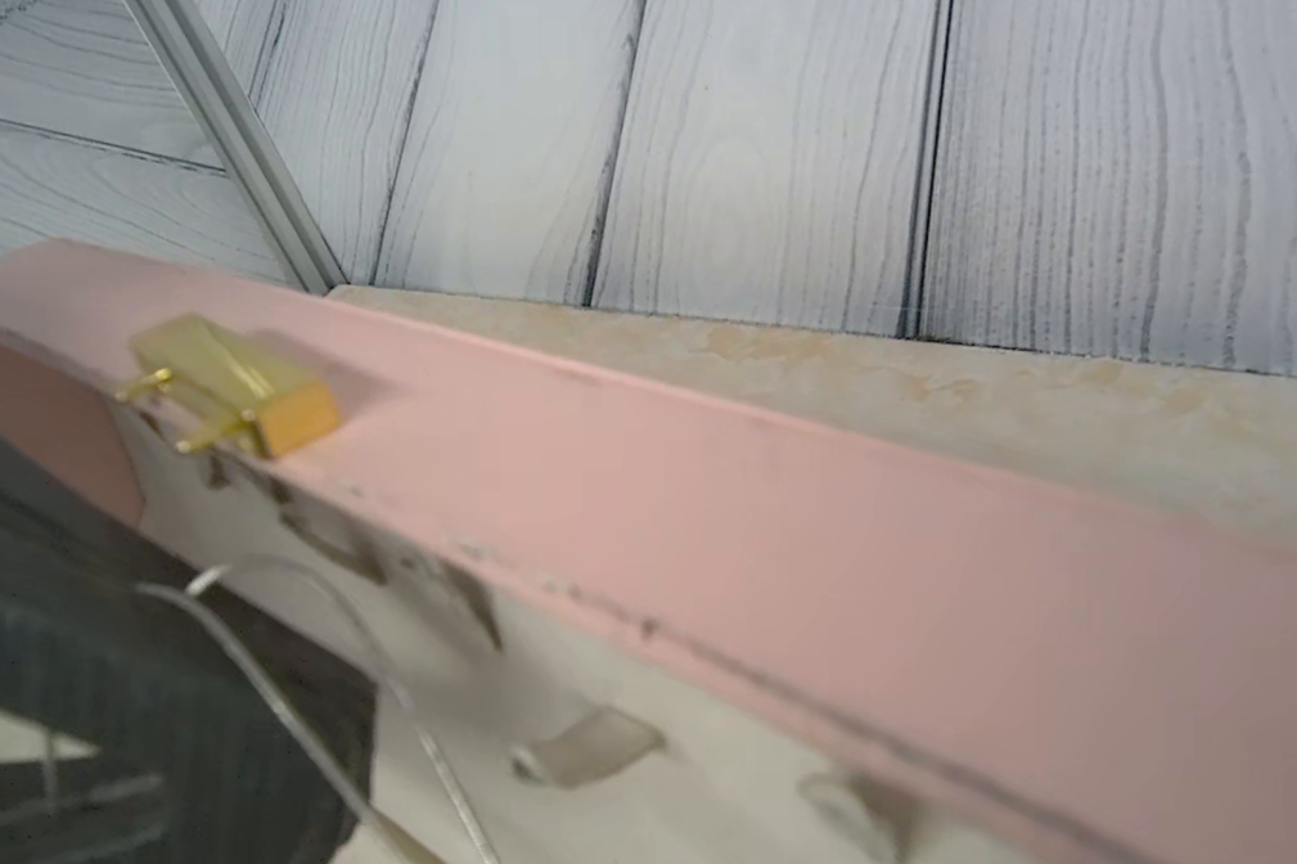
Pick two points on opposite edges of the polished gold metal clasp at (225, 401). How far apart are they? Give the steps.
Real size ≈ 1.3 cm
Edge pixels: (204, 449), (253, 339)
Size in the image = √((253 - 204)² + (449 - 339)²) = 120 px
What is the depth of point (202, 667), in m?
0.069
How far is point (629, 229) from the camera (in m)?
0.496
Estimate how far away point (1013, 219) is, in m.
0.377
